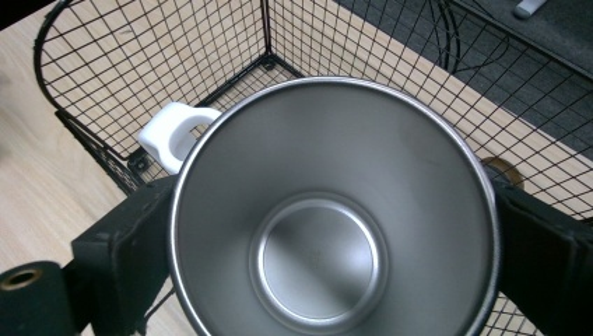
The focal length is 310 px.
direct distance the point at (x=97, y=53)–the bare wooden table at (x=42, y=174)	15.3 centimetres.
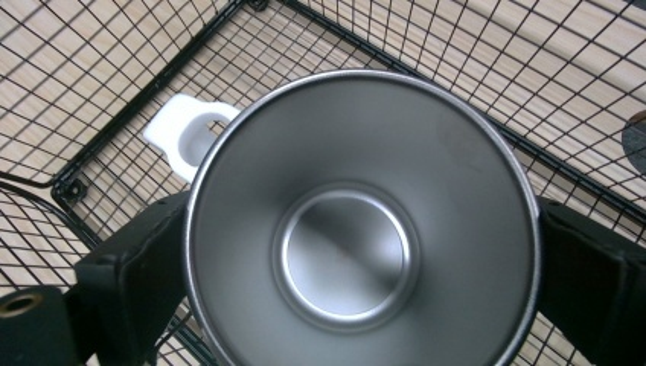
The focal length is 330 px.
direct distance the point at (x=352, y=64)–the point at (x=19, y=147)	22.9 centimetres.
